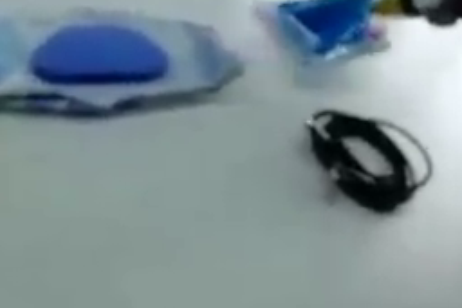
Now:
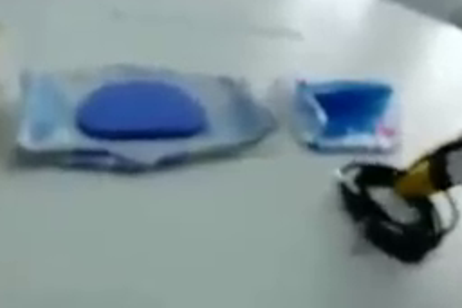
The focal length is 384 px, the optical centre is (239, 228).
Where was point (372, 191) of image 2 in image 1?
[344, 140]
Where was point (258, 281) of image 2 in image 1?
[217, 232]
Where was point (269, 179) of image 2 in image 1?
[233, 126]
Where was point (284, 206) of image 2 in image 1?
[247, 154]
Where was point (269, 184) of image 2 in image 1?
[232, 131]
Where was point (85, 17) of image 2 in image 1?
out of view
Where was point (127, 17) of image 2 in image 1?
out of view
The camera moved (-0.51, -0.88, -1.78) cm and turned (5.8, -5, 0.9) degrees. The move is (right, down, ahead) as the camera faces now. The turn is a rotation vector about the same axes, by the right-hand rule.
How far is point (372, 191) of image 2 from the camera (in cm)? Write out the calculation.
Same point in image 1: (344, 140)
Lens distortion: too large to triangulate
Depth ≈ 33.3 cm
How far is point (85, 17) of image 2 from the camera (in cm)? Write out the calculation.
Same point in image 1: out of view, so can't triangulate
Depth ≈ 42.4 cm
